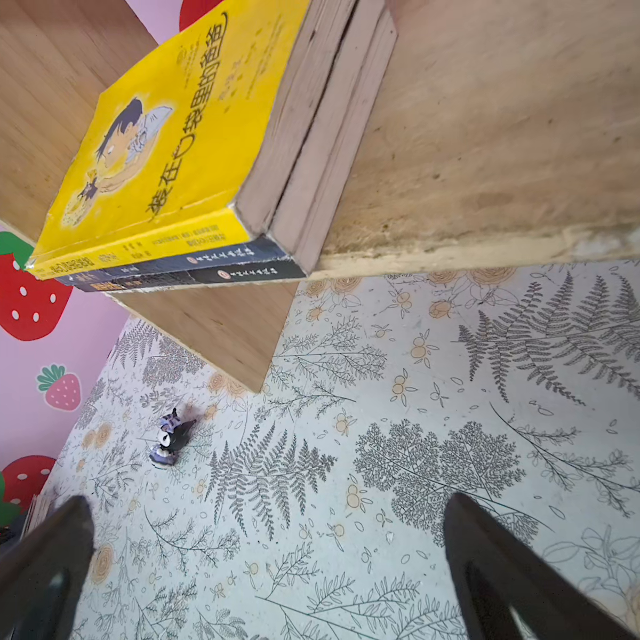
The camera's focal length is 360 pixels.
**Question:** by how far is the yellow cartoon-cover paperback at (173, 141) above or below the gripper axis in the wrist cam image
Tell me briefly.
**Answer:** About 79 mm up.

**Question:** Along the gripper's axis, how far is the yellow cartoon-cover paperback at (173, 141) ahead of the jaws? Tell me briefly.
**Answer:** The yellow cartoon-cover paperback at (173, 141) is 118 mm ahead.

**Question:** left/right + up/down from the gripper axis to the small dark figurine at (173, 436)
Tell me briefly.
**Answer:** Go 110 mm left and 228 mm down.

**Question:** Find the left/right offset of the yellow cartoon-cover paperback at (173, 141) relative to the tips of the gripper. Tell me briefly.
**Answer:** About 42 mm left.

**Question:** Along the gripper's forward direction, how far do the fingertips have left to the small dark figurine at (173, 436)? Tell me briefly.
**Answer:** 259 mm from the fingertips.

